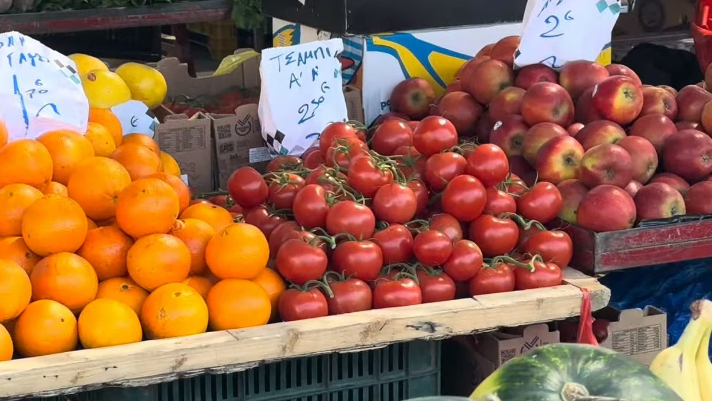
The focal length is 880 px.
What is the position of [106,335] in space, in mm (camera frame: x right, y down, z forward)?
(-458, 248, 1617)

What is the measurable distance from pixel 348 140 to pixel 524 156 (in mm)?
494

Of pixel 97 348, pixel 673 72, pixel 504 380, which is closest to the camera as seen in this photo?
pixel 504 380

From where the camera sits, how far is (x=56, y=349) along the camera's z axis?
5.33 ft

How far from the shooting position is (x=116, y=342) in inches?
63.9

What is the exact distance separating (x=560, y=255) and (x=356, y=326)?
556mm

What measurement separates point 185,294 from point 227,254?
12 centimetres

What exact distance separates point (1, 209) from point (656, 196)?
4.88 ft

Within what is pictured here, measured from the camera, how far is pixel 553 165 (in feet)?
7.29

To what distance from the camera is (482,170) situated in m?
2.03

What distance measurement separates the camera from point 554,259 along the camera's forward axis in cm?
200

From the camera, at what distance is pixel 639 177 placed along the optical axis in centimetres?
223

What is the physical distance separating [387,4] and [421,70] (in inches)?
9.7

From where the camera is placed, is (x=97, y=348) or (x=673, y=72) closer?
(x=97, y=348)

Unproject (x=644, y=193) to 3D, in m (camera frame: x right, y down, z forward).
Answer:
(0.71, -0.02, 2.15)

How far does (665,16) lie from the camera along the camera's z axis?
5996 millimetres

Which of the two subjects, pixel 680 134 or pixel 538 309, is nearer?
pixel 538 309

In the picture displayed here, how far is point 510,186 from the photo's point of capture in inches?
84.7

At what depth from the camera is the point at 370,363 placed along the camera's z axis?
1847mm

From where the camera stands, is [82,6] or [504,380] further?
[82,6]

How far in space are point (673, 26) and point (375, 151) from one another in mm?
4340

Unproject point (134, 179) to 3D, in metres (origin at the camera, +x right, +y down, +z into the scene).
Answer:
(-0.51, -0.05, 2.03)

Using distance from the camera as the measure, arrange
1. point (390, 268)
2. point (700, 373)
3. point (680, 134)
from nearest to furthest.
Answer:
point (700, 373) → point (390, 268) → point (680, 134)
